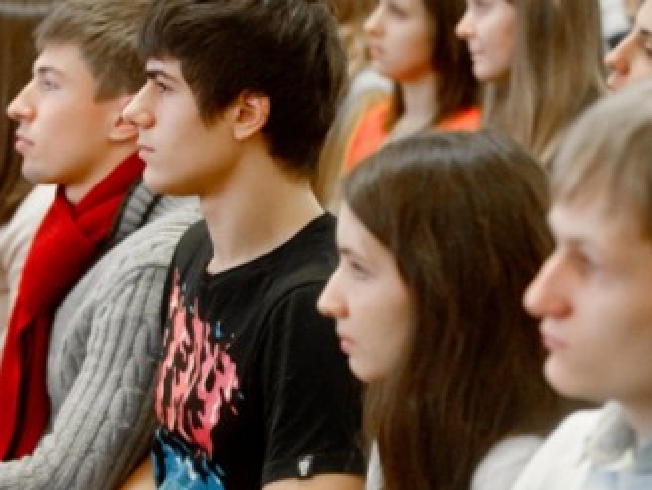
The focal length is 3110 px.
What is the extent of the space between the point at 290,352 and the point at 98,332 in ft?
2.18

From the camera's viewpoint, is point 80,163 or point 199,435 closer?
point 199,435

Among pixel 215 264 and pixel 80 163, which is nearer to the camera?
pixel 215 264

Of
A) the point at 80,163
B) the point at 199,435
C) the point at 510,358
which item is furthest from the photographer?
the point at 80,163

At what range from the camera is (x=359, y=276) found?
3172mm

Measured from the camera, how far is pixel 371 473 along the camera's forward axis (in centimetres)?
333

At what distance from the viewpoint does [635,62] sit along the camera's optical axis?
5372mm

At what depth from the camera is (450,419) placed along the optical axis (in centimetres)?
306

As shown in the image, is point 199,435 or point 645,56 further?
point 645,56

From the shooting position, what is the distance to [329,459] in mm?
3525

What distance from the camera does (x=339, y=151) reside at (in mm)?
7038

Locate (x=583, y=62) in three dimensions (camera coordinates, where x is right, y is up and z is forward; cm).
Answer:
(50, 35, 603)

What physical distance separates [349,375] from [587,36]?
8.52 ft

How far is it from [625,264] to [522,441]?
657 mm

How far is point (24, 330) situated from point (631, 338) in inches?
90.7

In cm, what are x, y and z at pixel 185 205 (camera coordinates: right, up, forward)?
(-21, 6, 456)

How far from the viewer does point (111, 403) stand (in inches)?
162

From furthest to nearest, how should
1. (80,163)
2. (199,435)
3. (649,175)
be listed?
(80,163)
(199,435)
(649,175)

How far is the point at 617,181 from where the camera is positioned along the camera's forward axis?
241cm

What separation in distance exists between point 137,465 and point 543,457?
1.53 m

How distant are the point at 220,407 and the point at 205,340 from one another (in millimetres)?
129

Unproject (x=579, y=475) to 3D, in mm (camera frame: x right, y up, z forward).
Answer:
(215, -195, 2637)

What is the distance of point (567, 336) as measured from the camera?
248 centimetres
